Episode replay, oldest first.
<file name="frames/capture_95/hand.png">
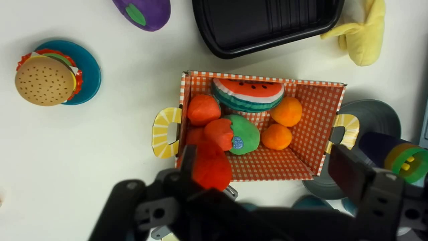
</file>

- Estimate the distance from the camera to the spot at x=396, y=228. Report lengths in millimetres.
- Roughly 78 millimetres.
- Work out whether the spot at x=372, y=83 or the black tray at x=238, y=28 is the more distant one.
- The spot at x=372, y=83.
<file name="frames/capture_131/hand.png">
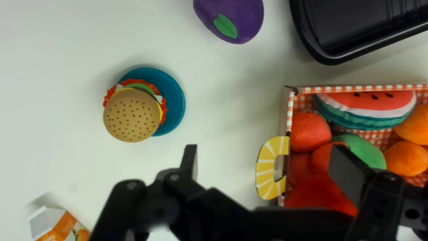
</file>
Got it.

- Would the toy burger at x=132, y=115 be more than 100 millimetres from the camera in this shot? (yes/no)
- Yes.
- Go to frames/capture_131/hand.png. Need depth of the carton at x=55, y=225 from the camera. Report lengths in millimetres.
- Roughly 396 millimetres.
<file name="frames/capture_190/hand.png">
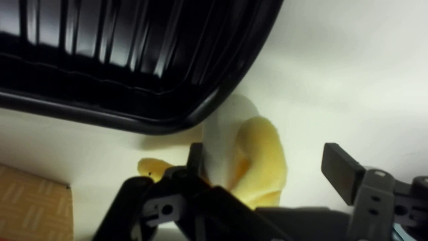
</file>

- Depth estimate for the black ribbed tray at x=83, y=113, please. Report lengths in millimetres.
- Roughly 129 millimetres.
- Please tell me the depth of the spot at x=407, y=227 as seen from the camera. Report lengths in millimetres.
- Roughly 115 millimetres.
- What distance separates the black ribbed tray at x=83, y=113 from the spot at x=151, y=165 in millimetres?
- Roughly 63 millimetres.
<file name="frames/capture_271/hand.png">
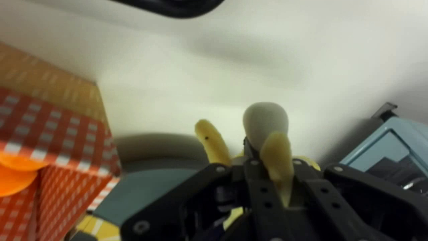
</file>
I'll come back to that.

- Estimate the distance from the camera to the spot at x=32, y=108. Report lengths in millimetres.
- Roughly 142 millimetres.
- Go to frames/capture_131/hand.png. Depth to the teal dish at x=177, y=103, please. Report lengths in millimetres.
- Roughly 350 millimetres.
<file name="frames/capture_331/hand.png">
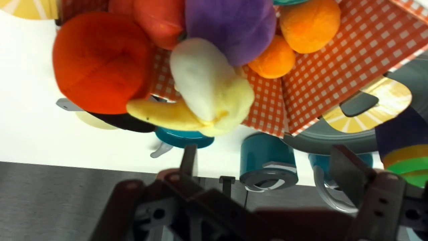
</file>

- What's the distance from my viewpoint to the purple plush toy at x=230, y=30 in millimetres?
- Roughly 174 millimetres.
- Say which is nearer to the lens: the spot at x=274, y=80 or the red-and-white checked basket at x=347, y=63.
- The red-and-white checked basket at x=347, y=63.
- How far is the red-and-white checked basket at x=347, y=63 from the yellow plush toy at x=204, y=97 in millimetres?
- Roughly 161 millimetres.
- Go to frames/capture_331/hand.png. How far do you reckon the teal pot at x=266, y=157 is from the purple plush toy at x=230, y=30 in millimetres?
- Roughly 332 millimetres.
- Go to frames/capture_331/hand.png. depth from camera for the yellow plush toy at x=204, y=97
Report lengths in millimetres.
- Roughly 171 millimetres.
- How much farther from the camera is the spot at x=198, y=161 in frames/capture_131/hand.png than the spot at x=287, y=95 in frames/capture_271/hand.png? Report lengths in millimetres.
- 138 millimetres.
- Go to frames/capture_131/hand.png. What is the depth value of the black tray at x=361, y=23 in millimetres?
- Roughly 325 millimetres.
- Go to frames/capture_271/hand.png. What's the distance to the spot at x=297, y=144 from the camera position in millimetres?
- Roughly 322 millimetres.
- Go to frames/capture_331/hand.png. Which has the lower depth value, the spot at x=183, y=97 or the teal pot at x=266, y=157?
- The spot at x=183, y=97.
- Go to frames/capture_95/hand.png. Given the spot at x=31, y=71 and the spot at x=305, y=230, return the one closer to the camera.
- The spot at x=305, y=230.
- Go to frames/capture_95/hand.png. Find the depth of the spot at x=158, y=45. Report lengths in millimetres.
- Roughly 403 millimetres.
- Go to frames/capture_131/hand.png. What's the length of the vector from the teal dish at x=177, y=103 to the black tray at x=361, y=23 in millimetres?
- Roughly 270 millimetres.
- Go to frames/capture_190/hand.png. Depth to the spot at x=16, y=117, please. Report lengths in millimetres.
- Roughly 158 millimetres.
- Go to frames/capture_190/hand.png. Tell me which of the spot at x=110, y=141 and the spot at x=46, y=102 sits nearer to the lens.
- The spot at x=46, y=102.
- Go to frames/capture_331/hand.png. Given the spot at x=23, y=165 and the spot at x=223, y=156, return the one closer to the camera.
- The spot at x=223, y=156.
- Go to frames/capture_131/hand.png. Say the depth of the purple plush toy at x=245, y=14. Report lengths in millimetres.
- Roughly 258 millimetres.
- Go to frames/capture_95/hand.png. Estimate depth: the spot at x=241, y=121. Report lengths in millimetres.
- Roughly 426 millimetres.
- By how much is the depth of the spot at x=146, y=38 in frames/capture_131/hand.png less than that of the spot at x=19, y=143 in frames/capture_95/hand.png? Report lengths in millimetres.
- 92 millimetres.
